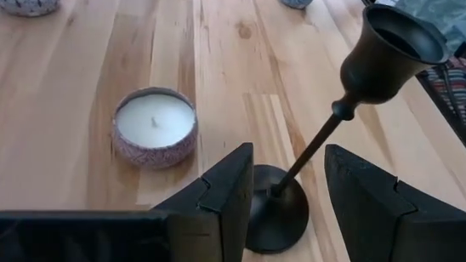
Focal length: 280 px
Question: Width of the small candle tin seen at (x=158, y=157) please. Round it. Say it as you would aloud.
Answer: Six centimetres

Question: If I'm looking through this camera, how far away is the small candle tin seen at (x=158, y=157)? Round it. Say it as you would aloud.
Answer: Twenty centimetres

